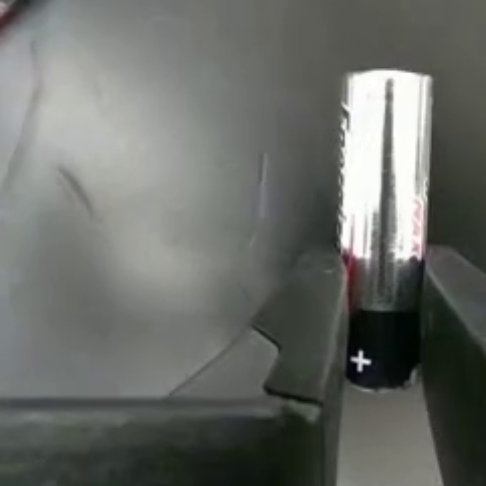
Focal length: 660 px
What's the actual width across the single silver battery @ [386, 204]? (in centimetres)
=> The single silver battery @ [386, 204]: about 1.4 centimetres.
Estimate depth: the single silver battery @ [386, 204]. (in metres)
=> Its depth is about 0.099 metres.
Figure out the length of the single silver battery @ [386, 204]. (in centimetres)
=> I'd put the single silver battery @ [386, 204] at 4.8 centimetres.
